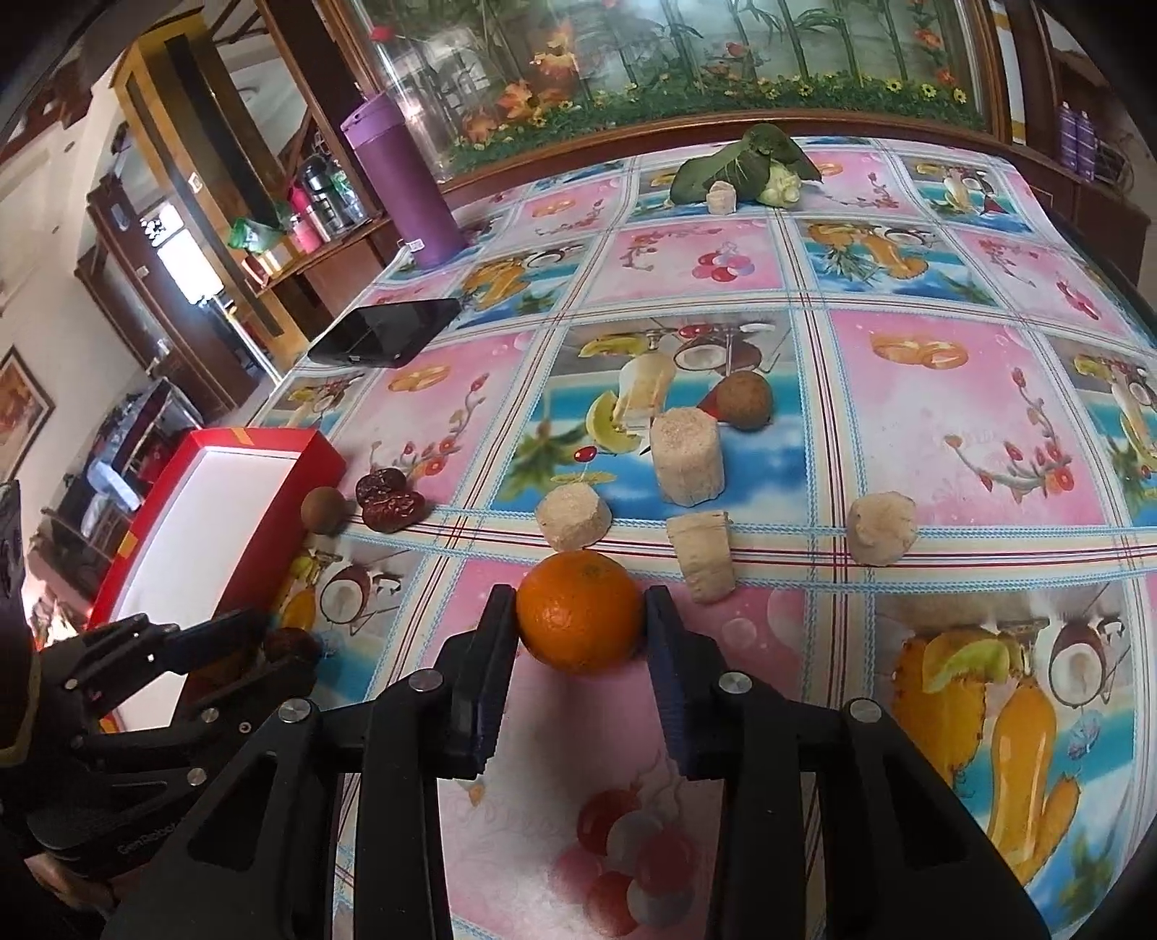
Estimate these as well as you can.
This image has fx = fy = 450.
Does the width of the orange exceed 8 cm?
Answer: No
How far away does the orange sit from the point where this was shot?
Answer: Around 10.5 cm
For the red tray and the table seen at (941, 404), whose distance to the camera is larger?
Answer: The red tray
